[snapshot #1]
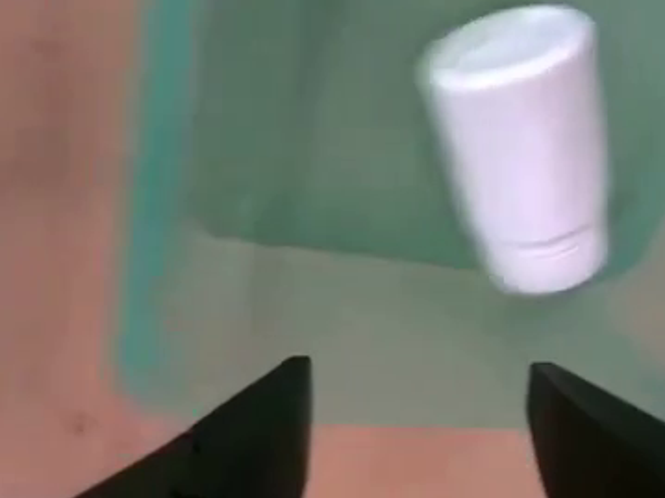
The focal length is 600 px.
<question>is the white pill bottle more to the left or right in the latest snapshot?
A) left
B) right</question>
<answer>B)</answer>
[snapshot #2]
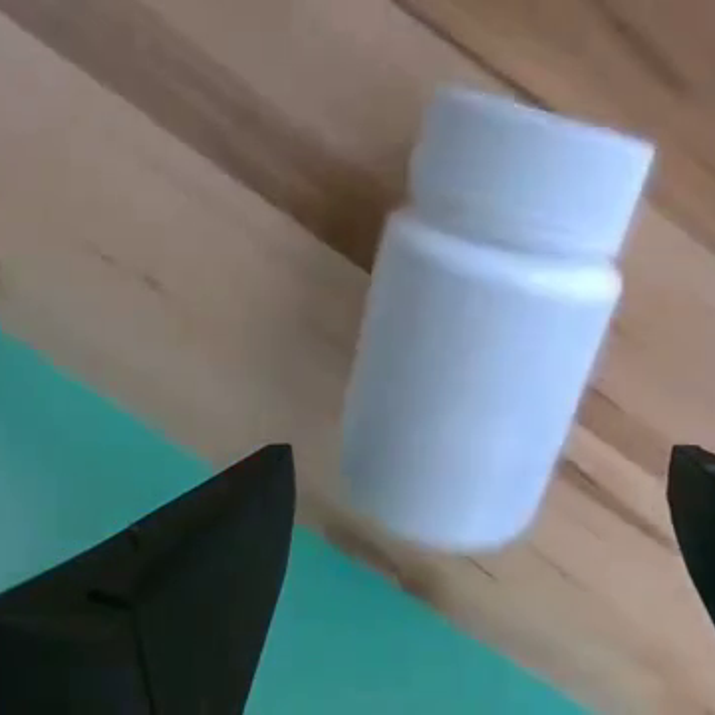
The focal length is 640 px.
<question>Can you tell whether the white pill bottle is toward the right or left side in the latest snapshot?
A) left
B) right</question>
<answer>B)</answer>
